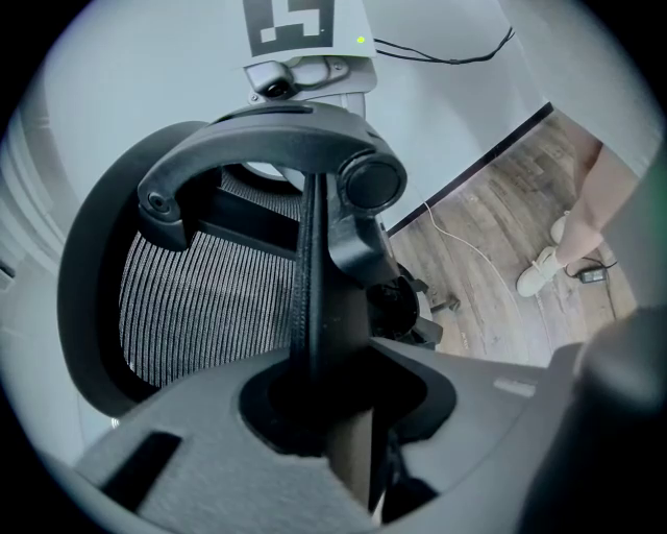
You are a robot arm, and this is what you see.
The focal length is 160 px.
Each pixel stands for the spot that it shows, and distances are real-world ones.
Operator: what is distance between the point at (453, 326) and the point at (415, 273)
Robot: 440 millimeters
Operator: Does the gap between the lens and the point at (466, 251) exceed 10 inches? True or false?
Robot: true
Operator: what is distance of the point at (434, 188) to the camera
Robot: 891 millimeters
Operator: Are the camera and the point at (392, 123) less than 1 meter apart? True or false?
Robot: true
